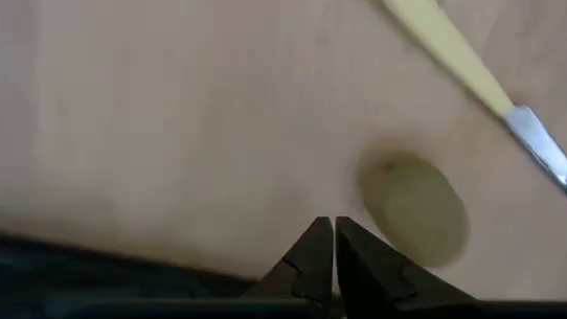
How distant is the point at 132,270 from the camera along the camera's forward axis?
210mm

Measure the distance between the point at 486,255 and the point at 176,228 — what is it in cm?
21.3

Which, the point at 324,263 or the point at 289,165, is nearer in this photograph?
the point at 324,263

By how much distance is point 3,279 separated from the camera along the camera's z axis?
18.6 centimetres

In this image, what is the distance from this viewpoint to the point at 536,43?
0.191 m

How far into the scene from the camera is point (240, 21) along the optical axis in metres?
0.184

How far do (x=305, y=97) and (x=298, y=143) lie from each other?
27 mm

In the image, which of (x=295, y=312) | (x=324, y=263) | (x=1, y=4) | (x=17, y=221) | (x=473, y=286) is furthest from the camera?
(x=473, y=286)

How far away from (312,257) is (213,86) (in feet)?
0.464

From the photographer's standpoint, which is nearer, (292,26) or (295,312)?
(295,312)

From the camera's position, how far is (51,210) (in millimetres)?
210

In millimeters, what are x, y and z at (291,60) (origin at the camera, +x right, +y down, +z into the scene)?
(5, -55, 190)

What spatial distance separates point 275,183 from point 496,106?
5.48 inches

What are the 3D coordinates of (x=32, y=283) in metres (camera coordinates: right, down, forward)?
(-0.138, 0.069, 0.189)

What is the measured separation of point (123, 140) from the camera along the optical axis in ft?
0.655

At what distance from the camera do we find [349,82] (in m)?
0.194

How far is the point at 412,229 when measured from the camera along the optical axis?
0.600ft

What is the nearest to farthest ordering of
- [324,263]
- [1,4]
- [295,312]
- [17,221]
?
[295,312] → [324,263] → [1,4] → [17,221]

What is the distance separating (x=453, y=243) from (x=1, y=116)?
26.4 centimetres

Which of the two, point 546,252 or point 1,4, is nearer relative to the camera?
point 1,4

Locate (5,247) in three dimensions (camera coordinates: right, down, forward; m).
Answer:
(-0.163, 0.052, 0.204)

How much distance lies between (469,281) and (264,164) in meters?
0.171

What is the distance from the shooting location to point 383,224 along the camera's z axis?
189mm
